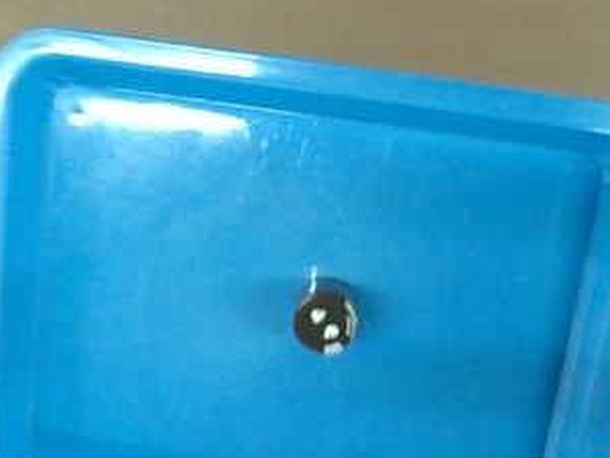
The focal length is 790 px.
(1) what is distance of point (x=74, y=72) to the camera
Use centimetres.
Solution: Around 39.3cm
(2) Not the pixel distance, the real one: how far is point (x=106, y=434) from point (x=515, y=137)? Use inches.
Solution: Around 10.6in
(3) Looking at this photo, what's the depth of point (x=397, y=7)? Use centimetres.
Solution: Around 39.9cm
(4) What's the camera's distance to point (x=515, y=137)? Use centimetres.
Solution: Around 39.6cm
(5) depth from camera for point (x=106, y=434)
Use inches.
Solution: Around 16.9in
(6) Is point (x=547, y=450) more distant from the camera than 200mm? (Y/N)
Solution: Y
